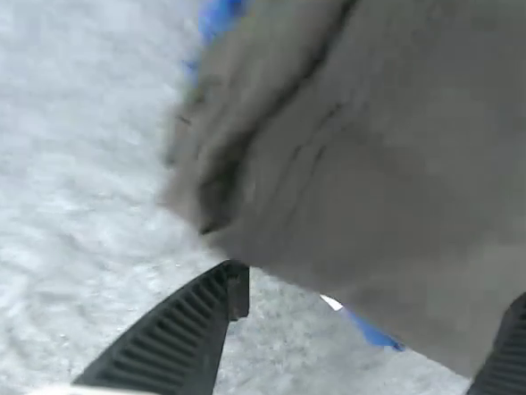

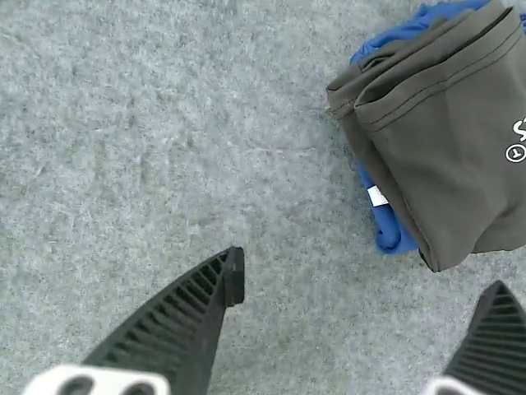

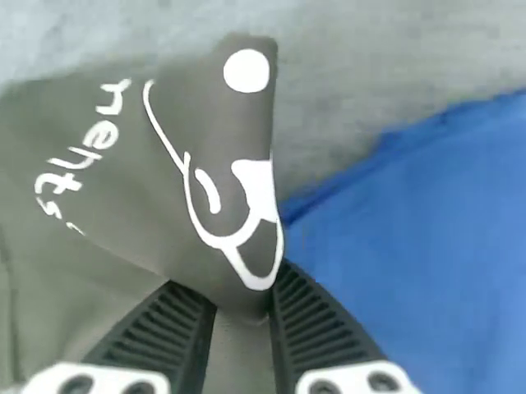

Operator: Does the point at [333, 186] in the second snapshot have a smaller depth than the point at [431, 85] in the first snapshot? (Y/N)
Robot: N
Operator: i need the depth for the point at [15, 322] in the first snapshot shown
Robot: 21.1 centimeters
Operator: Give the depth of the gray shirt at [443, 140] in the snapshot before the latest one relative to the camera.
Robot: 23.7 centimeters
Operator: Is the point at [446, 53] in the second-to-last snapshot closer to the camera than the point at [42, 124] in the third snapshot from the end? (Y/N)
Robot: N
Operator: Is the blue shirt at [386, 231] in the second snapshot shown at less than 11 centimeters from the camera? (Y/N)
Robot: N
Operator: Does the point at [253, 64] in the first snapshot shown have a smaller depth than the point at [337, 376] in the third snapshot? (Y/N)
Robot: N
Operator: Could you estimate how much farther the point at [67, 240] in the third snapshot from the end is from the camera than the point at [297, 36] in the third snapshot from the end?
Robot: 10.2 centimeters
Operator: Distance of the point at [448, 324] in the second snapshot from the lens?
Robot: 30.9 centimeters
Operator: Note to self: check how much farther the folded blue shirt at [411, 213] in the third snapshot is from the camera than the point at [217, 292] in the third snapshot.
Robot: 6.8 centimeters
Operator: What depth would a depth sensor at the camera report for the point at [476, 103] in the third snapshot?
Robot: 19.6 centimeters
